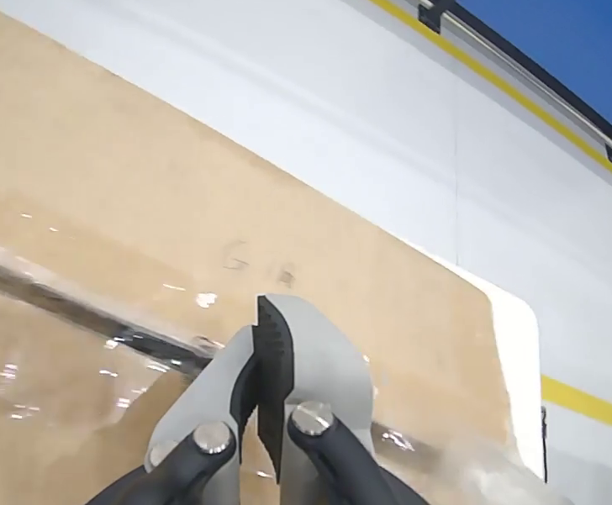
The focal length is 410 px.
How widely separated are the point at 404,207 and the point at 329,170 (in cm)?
30.5

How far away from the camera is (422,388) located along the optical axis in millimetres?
187

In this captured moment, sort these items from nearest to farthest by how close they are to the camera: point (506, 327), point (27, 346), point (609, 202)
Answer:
point (27, 346) < point (506, 327) < point (609, 202)

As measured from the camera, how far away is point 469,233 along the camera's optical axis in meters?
1.594

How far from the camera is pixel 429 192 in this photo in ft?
5.163

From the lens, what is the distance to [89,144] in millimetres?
168

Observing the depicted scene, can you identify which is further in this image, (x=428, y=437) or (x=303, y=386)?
(x=428, y=437)

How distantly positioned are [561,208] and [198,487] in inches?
91.93

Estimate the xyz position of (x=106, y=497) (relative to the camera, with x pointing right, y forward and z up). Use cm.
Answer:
(-3.9, 7.0, -4.8)

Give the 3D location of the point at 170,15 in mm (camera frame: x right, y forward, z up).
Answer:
(-440, 1344, 745)

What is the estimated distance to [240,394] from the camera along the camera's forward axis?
94 millimetres

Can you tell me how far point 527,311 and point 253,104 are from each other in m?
1.063

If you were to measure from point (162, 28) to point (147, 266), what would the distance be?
55.25 inches

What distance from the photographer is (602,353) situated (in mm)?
1721

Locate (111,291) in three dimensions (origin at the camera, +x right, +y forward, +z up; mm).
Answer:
(-70, 138, -15)

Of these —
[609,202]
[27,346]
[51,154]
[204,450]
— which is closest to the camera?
[204,450]

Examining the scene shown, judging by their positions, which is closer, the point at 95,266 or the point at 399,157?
the point at 95,266

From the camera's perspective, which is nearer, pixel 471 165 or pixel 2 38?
pixel 2 38

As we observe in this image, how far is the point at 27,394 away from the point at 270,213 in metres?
0.123

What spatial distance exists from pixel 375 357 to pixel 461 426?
0.054 m

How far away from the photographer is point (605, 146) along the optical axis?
2.612 meters

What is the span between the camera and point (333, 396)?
0.274 feet

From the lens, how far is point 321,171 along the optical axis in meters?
1.352
